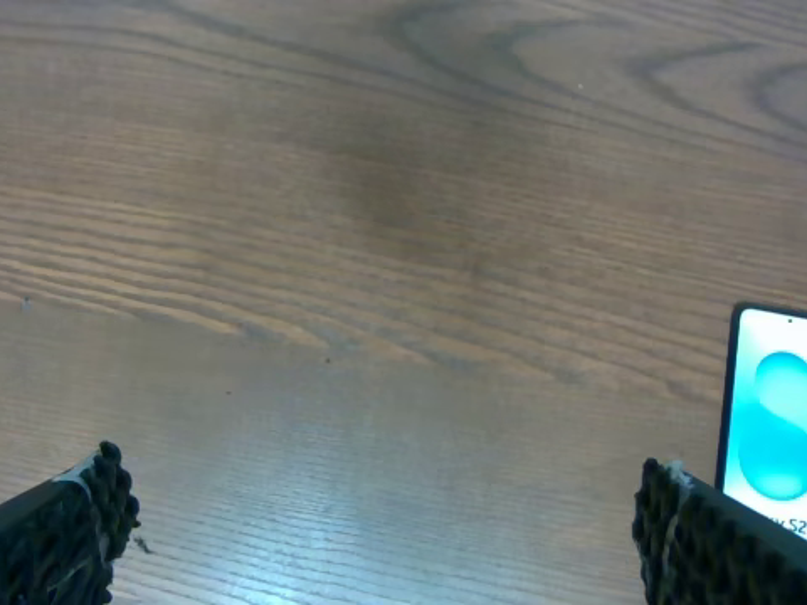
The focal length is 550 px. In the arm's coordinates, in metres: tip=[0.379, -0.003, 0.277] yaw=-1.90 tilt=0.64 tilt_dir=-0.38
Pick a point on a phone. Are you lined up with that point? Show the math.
Phone: pixel (784, 353)
Going straight down, the gripper lands at: (366, 425)
Offset right in the picture ~ 0.294 m
Offset up in the picture ~ 0.053 m
Picture right, in the arm's axes = (cos(yaw), sin(yaw)) = (cos(-1.90), sin(-1.90)) = (-0.323, -0.946)
Picture up, in the arm's axes = (-sin(yaw), cos(yaw)) = (0.946, -0.323)
Move = offset right * picture right + offset up * picture up = 0.294 * (-0.323, -0.946) + 0.053 * (0.946, -0.323) = (-0.045, -0.295) m
Goal = tip + move = (0.379, -0.003) + (-0.045, -0.295) = (0.334, -0.298) m
Distance to move = sqrt((-0.045)**2 + (-0.295)**2) = 0.298 m
Lined up (within 0.02 m)? 0.298 >= 0.02, so no
